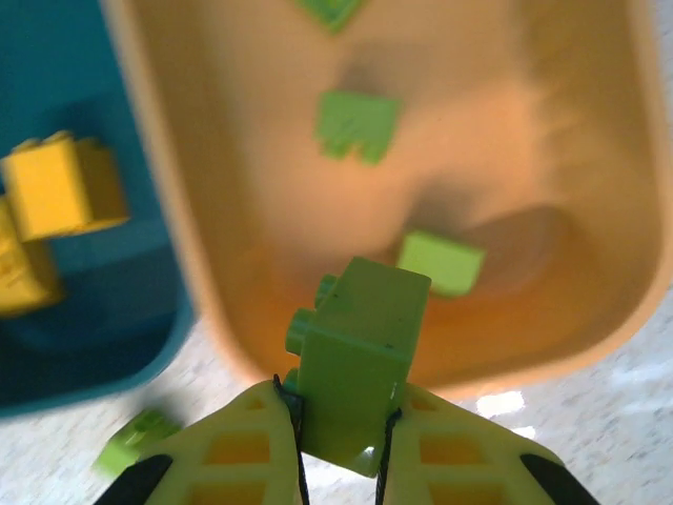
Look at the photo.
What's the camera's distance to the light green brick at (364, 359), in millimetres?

Around 71 mm.

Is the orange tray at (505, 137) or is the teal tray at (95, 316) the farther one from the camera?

The teal tray sits farther back.

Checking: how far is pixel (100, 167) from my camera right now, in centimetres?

The depth is 20.0 cm.

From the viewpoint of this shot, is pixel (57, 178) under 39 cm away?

yes

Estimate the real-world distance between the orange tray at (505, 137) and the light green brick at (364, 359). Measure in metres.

roughly 0.158 m

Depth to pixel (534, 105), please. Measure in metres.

Somewhere near 0.185 m.

